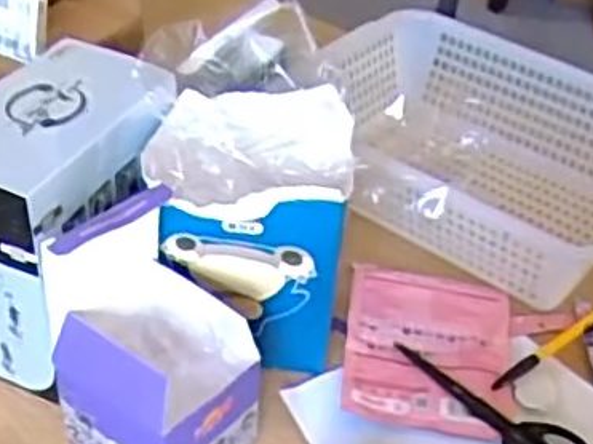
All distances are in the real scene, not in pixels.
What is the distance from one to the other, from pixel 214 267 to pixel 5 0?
0.307m

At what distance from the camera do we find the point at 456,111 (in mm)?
999

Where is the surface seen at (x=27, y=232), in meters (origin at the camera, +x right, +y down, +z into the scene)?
(-0.168, 0.007, 0.587)

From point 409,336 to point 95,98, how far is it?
30.6 cm

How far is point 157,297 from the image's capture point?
62.3cm

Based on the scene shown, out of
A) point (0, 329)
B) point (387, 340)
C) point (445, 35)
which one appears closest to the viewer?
point (0, 329)

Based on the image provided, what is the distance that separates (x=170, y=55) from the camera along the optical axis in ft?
2.330

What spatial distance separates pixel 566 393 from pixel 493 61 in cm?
39.4

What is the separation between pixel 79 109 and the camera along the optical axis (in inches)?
24.85

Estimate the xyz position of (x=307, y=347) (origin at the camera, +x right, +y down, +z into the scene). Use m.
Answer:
(0.009, 0.096, 0.704)

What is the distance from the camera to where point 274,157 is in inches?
27.38

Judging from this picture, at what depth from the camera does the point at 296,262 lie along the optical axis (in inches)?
25.41

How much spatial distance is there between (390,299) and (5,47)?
1.278 feet

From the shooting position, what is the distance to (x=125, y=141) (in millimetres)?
643

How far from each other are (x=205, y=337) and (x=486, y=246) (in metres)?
0.278

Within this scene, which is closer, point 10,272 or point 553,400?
point 10,272

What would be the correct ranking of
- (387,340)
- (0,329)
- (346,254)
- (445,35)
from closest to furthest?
(0,329)
(387,340)
(346,254)
(445,35)

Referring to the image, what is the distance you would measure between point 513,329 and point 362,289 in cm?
13.0

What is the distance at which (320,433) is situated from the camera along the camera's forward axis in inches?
26.49

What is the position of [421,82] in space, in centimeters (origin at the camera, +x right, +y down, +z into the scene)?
(13.6, -15.2, 100.7)

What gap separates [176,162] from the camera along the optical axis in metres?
0.667

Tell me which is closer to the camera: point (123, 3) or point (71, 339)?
point (71, 339)

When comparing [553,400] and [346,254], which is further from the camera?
[346,254]
